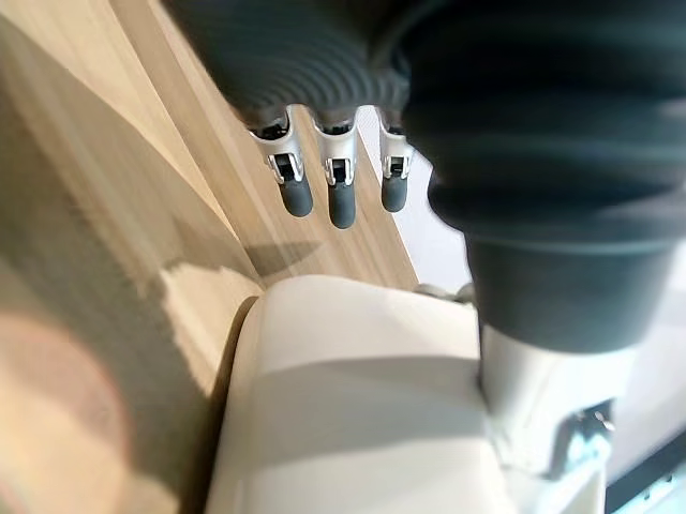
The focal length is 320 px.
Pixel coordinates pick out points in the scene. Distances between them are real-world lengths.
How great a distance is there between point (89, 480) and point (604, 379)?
0.085 m

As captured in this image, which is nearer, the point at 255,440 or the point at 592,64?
the point at 592,64

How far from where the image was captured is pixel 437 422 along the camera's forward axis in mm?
71

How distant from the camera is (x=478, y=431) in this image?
0.228 feet

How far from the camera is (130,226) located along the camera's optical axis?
0.068 meters

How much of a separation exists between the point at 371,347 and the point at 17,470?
0.219ft

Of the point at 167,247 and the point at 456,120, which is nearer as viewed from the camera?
the point at 456,120

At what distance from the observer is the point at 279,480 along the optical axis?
0.209 feet

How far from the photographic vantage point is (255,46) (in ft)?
0.203

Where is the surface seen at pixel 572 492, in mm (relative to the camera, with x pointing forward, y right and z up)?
(66, 46, -47)

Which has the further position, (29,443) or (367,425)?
(367,425)

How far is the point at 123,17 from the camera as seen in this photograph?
4.41 inches

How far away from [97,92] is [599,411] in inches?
5.29

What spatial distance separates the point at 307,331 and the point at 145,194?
54 millimetres

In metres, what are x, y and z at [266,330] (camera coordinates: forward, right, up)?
(0.094, -0.025, -0.019)

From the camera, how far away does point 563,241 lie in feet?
0.154

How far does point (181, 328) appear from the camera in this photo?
73mm

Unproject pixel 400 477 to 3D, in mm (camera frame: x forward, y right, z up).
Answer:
(63, 9, -42)

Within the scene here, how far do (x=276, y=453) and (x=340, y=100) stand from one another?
0.259 feet

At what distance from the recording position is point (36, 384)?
38mm
